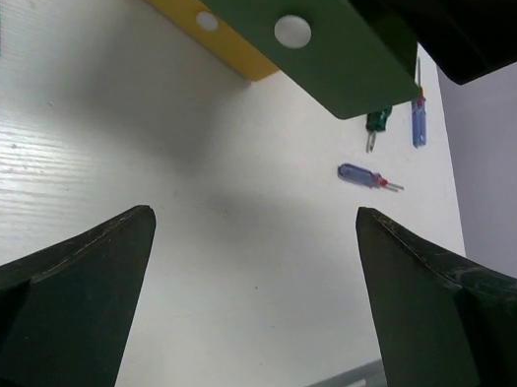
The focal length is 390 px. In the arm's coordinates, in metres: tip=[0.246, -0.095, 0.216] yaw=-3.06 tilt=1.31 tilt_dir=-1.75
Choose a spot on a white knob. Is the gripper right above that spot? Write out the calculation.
White knob: at (292, 31)
Going straight down, the gripper lands at: (75, 255)
Error right in the picture ≈ 0.042 m
Error up in the picture ≈ 0.118 m
Picture right, in the arm's axes = (cos(yaw), sin(yaw)) = (cos(-3.06), sin(-3.06)) = (-0.997, -0.082)
Picture up, in the arm's axes = (-sin(yaw), cos(yaw)) = (0.082, -0.997)
Move = error right × picture right + error up × picture up = 0.042 × (-0.997, -0.082) + 0.118 × (0.082, -0.997) = (-0.032, -0.121) m
Target = tip + move = (0.246, -0.095) + (-0.032, -0.121) = (0.214, -0.216) m
Length of the move = √((-0.032)² + (-0.121)²) = 0.125 m
Lined up (within 0.02 m)? 0.125 ≥ 0.02, so no
